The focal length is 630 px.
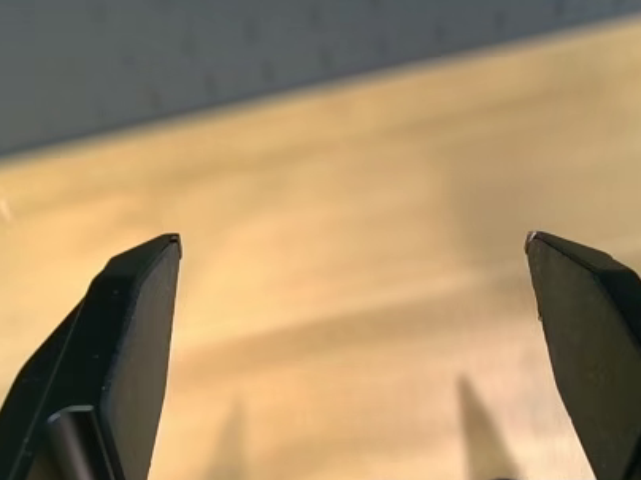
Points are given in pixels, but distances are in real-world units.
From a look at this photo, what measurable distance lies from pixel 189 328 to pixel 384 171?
9.7 centimetres

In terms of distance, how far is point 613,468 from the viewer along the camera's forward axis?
92 millimetres

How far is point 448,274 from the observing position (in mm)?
222

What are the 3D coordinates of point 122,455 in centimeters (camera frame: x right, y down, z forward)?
(-2.6, 2.8, 8.3)

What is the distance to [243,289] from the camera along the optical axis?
0.240 metres

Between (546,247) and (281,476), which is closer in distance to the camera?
(546,247)

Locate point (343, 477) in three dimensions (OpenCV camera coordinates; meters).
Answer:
(0.007, 0.076, 0.200)

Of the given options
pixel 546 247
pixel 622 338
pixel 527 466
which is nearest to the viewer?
pixel 622 338

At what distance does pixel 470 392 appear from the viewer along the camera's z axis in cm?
20.2

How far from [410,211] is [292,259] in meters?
0.048

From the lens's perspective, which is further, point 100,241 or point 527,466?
point 100,241

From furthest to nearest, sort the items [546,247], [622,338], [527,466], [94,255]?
[94,255]
[527,466]
[546,247]
[622,338]

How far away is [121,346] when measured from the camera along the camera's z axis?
0.086 m

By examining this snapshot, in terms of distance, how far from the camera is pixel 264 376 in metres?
0.222

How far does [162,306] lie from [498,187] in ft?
0.511

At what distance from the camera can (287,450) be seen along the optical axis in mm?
208

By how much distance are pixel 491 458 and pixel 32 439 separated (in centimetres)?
15.5

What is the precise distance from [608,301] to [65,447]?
79 millimetres

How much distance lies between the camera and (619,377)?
0.090m

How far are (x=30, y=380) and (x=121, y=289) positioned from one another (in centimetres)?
2.1

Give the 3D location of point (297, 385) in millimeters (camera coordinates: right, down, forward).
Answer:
(-8, 51, 218)

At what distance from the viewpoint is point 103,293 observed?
0.096 meters

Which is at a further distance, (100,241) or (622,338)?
(100,241)
